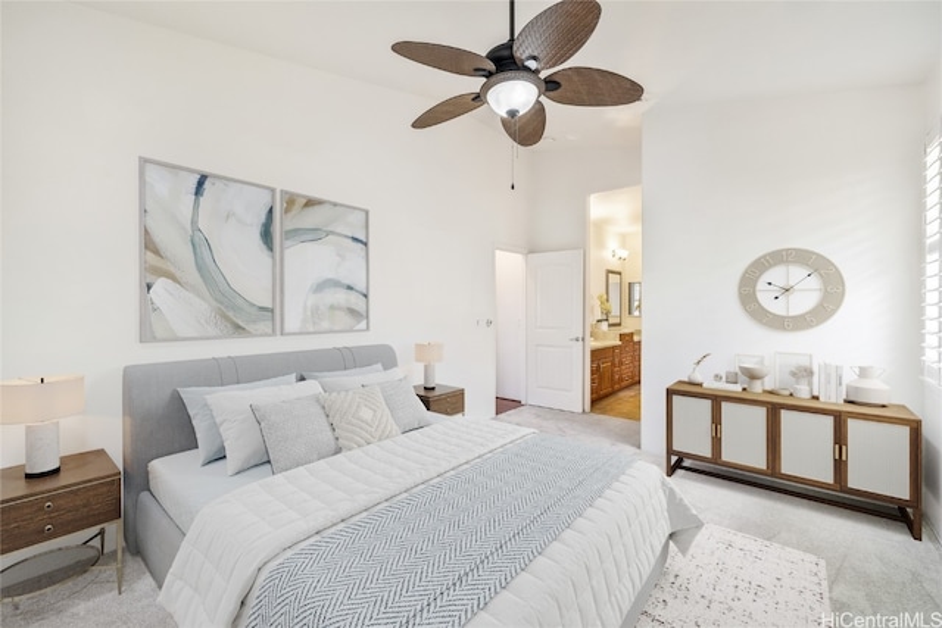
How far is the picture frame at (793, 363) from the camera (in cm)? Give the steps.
Edge pixels: (774, 373), (814, 373)
Physical span ≈ 30.6 cm
Span in the image = 814 − 774 = 40 px
Focal length ≈ 420 px
Distance from the camera = focal length × physical span ÷ span in the image = 420 × 30.6 ÷ 40 = 321.3 cm
